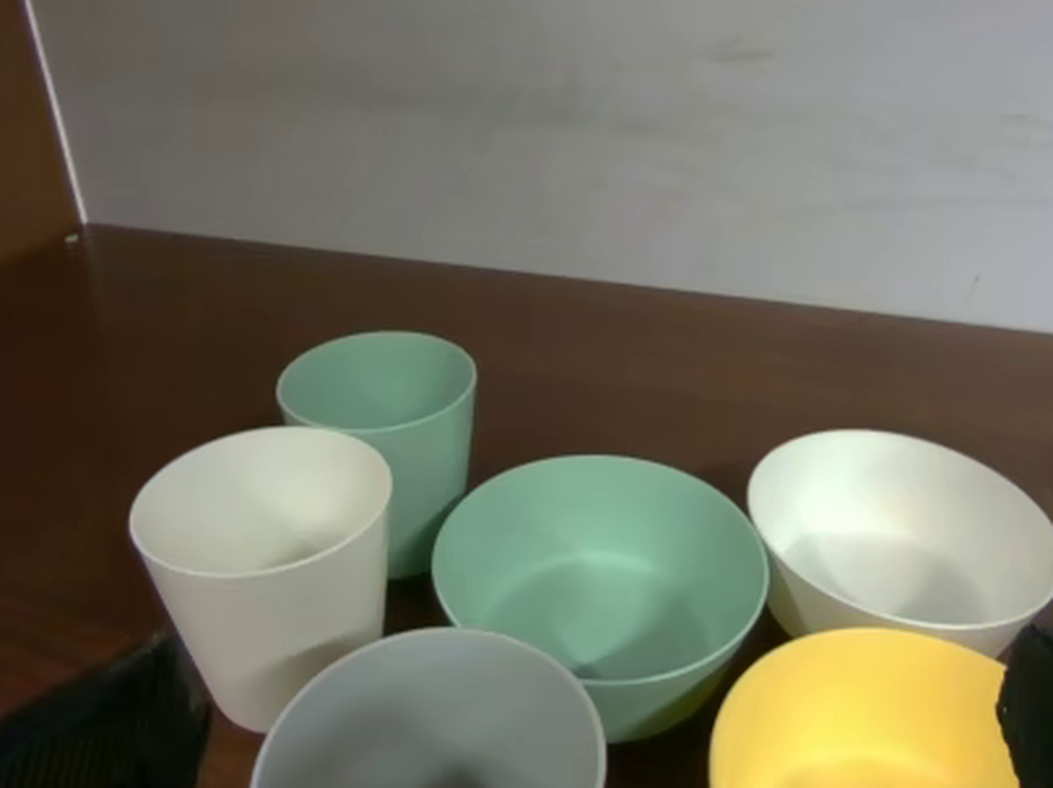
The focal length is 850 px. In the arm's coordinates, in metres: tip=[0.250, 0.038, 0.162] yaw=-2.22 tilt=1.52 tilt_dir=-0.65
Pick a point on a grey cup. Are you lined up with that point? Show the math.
Grey cup: at (432, 742)
Going straight down, the gripper lands: below the picture
Error right in the picture ≈ -0.041 m
Error up in the picture ≈ 0.083 m
Picture right, in the arm's axes = (cos(yaw), sin(yaw)) = (cos(-2.22), sin(-2.22)) = (-0.605, -0.797)
Picture up, in the arm's axes = (-sin(yaw), cos(yaw)) = (0.797, -0.605)
Move = error right × picture right + error up × picture up = -0.041 × (-0.605, -0.797) + 0.083 × (0.797, -0.605) = (0.091, -0.018) m
New position = tip + move = (0.250, 0.038) + (0.091, -0.018) = (0.341, 0.020) m
Distance to move = √(0.091² + (-0.018)²) = 0.093 m
Lined up (within 0.02 m)? 0.093 ≥ 0.02, so no
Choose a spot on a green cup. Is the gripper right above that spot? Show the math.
Green cup: at (380, 386)
Going straight down, the gripper lands: below the picture
Error right in the picture ≈ -0.096 m
Error up in the picture ≈ 0.255 m
Picture right, in the arm's axes = (cos(yaw), sin(yaw)) = (cos(-2.22), sin(-2.22)) = (-0.605, -0.797)
Picture up, in the arm's axes = (-sin(yaw), cos(yaw)) = (0.797, -0.605)
Move = error right × picture right + error up × picture up = -0.096 × (-0.605, -0.797) + 0.255 × (0.797, -0.605) = (0.261, -0.078) m
New position = tip + move = (0.250, 0.038) + (0.261, -0.078) = (0.511, -0.040) m
Distance to move = √(0.261² + (-0.078)²) = 0.272 m
Lined up (within 0.02 m)? 0.272 ≥ 0.02, so no
